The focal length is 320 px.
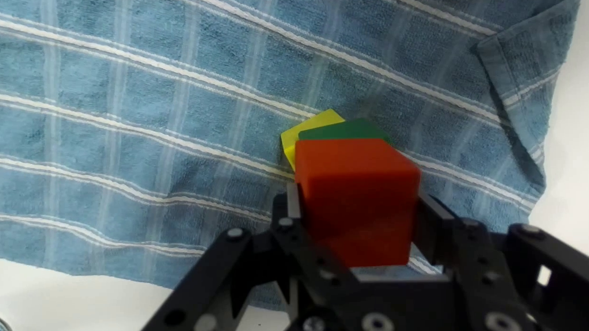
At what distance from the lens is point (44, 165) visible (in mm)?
278

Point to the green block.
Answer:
(345, 131)

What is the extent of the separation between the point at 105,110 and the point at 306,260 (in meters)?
0.240

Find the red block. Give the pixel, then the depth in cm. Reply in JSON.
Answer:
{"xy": [361, 207], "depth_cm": 14.2}

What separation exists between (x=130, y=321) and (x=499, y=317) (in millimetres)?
396

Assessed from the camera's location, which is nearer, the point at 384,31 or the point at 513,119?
the point at 384,31

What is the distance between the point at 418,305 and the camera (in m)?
0.084

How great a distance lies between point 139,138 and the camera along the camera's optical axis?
272mm

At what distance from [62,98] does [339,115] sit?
225 mm

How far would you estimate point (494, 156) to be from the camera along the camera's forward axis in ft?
0.979

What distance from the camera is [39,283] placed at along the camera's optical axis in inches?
13.09

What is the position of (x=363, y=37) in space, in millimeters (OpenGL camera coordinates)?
(53, 98, -249)

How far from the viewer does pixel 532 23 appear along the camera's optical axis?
0.236 meters

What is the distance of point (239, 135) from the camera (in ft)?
0.905

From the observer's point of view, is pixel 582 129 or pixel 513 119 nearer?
pixel 513 119

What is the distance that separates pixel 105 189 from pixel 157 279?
111 millimetres

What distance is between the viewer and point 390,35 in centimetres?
25.2

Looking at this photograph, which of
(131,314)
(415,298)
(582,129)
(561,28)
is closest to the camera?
(415,298)

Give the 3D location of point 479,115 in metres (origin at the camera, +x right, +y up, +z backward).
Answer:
(0.159, 0.043, -0.282)
